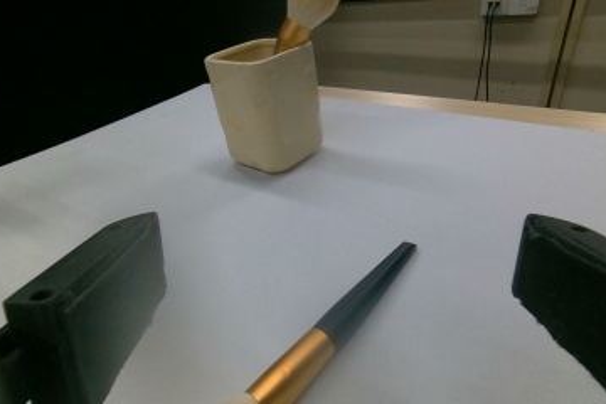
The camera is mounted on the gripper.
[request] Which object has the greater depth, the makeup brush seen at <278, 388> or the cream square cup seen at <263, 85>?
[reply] The cream square cup is deeper.
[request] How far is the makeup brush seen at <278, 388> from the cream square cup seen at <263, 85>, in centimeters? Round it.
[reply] The distance is about 23 centimeters.
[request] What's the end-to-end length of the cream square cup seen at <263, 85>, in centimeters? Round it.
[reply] I'd say 13 centimeters.
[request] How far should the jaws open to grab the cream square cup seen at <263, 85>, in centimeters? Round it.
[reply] I'd say 10 centimeters.
